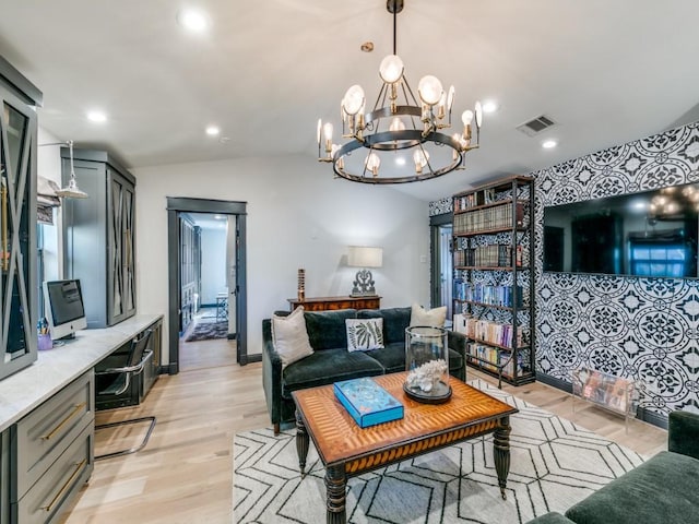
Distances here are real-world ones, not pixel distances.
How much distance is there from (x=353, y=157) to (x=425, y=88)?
9.81ft

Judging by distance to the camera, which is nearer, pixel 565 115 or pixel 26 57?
pixel 26 57

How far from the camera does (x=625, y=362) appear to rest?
2947 mm

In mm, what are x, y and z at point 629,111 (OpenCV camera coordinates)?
(2199, -1179, 2467)

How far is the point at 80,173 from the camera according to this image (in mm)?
3043

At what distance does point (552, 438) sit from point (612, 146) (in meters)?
2.69

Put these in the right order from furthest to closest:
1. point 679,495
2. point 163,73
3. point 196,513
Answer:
point 163,73 > point 196,513 > point 679,495

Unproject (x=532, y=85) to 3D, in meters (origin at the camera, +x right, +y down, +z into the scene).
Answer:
(1.38, -1.33, 2.37)

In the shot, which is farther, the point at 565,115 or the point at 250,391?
the point at 250,391

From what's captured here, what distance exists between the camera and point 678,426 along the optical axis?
5.36ft

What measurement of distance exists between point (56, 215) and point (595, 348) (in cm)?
536

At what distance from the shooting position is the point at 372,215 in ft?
17.4

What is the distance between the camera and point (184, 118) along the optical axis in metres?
2.89

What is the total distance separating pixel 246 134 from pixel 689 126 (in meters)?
4.03

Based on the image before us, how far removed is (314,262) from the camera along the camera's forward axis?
16.1 feet

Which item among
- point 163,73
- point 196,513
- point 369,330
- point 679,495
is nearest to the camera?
point 679,495

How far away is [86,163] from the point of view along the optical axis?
9.96ft

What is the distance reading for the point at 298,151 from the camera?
181 inches

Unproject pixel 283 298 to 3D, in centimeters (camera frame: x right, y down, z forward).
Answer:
(-99, 55, 470)

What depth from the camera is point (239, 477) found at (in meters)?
2.09

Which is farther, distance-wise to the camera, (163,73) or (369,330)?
(369,330)

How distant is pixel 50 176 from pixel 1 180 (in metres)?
1.33

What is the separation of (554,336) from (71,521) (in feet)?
14.3
